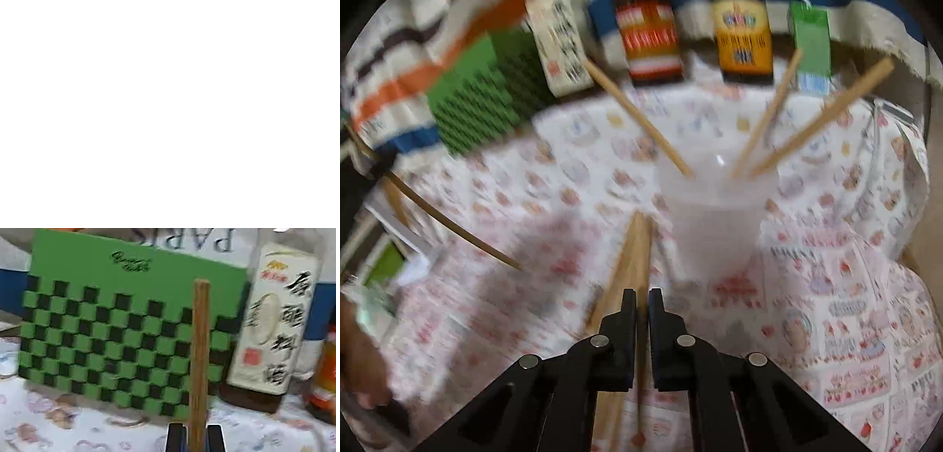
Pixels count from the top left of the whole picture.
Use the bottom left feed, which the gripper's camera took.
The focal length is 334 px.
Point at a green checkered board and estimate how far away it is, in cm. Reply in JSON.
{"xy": [105, 322], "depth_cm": 25.6}
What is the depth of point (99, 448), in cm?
30.2
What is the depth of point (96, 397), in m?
0.272
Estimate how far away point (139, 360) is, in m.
0.263
